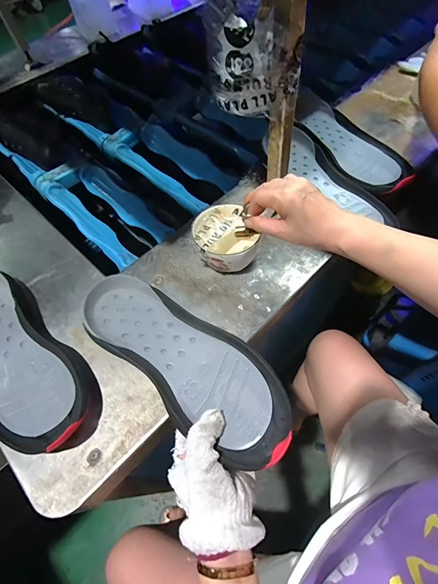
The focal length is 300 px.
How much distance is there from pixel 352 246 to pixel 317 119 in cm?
44.3

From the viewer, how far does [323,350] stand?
1.879 feet

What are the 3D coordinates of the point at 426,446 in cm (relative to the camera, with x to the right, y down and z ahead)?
(29.2, 21.8, 40.8)

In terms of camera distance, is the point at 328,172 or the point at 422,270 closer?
the point at 422,270

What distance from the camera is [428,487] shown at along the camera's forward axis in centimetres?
26.3

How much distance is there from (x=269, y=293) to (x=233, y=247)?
0.09m

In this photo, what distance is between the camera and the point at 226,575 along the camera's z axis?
9.80 inches

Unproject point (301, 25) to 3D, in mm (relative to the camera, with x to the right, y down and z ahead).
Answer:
(92, -292, 341)

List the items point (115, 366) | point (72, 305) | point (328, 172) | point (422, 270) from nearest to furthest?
point (422, 270), point (115, 366), point (72, 305), point (328, 172)

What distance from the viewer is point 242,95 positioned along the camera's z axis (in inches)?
15.63

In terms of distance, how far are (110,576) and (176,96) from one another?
3.552 ft

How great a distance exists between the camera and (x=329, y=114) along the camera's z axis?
2.084 ft

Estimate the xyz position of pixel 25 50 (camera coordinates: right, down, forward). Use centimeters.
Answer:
(-59.6, -74.4, 98.3)

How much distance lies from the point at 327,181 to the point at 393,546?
20.25 inches

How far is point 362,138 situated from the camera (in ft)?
1.97

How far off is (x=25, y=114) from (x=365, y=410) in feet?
3.44

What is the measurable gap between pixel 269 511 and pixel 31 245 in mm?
910

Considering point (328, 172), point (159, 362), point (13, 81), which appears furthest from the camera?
point (13, 81)

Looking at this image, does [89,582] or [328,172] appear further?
[89,582]

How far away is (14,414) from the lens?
37.8 cm

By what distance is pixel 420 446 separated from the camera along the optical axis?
1.343ft

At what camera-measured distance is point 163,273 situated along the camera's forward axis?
0.50 m

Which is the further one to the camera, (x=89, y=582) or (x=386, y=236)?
(x=89, y=582)
